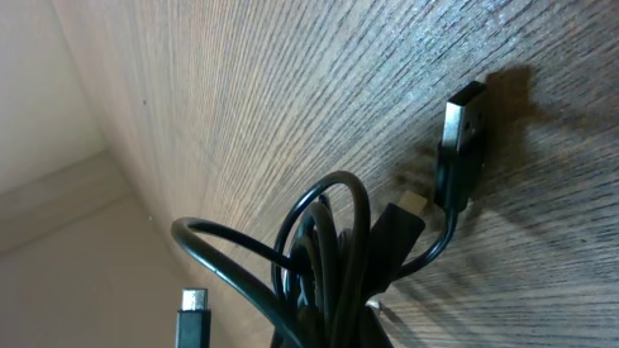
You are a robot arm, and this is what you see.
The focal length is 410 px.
Comparing how far the surface at <574, 280> and the surface at <268, 10> are from the camera, the farther is the surface at <268, 10>.
Of the two, the surface at <475, 286> and the surface at <168, 262>, the farther is the surface at <168, 262>.
From the lens, the surface at <394, 192> is about 14.1cm away.
